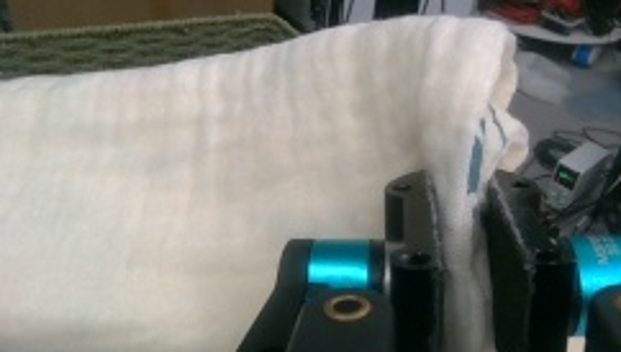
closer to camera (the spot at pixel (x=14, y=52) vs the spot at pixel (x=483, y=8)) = spot at pixel (x=14, y=52)
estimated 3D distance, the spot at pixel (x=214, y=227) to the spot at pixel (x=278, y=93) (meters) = 0.039
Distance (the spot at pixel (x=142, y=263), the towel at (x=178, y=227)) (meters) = 0.013
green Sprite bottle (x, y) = no green Sprite bottle in this image
